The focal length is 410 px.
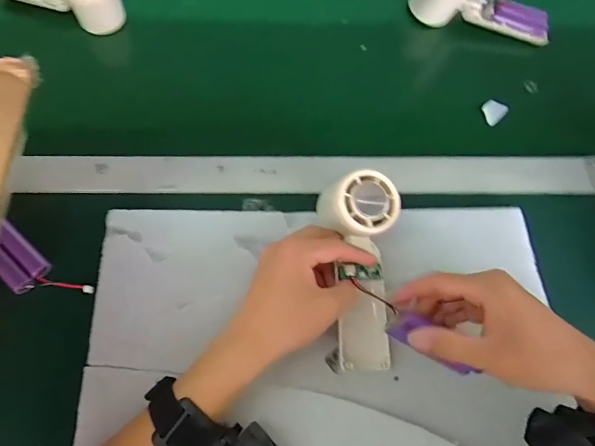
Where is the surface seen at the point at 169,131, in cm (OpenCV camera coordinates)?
(-21.1, -14.9, 63.8)

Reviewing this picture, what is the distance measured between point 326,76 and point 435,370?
37.7 cm

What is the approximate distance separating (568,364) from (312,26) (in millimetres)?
458

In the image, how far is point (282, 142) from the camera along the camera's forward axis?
0.61 meters

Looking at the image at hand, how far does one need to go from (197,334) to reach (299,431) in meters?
0.11

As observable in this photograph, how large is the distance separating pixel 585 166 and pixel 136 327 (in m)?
0.48

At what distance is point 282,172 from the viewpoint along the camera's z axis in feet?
1.38

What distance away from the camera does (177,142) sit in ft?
2.11

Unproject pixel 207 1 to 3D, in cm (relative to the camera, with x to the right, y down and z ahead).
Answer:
(-13.7, -33.6, 58.9)

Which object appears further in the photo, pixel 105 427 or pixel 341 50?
pixel 341 50

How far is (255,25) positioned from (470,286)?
463 millimetres

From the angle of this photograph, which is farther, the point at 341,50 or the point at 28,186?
the point at 341,50

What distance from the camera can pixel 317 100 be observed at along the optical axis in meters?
0.57

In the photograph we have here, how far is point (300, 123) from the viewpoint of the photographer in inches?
23.41

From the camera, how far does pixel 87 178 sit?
0.39 m

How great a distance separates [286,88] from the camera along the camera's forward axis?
0.59 metres

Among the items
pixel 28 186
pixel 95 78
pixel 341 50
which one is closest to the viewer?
pixel 28 186

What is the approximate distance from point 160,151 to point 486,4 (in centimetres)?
48.9

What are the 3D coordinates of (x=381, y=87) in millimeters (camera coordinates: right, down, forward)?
(99, -166, 508)

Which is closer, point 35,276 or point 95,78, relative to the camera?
point 35,276

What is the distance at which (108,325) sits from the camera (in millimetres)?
343

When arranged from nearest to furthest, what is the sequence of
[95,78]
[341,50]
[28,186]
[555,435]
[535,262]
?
1. [555,435]
2. [28,186]
3. [535,262]
4. [341,50]
5. [95,78]

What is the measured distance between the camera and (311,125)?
1.924 feet
